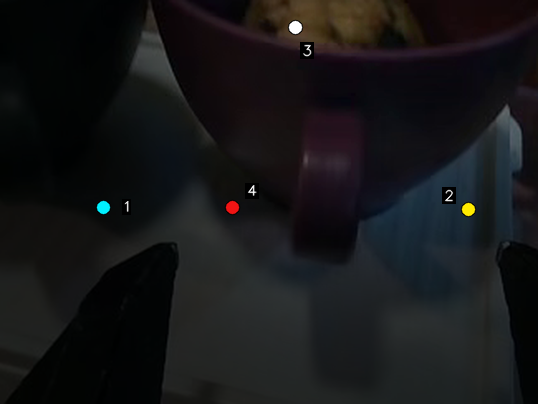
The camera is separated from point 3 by 0.187 m.
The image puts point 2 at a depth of 0.199 m.
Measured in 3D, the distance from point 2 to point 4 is 0.069 m.
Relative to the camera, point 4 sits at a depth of 0.199 m.
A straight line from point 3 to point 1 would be 0.075 m long.
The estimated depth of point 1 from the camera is 0.197 m.
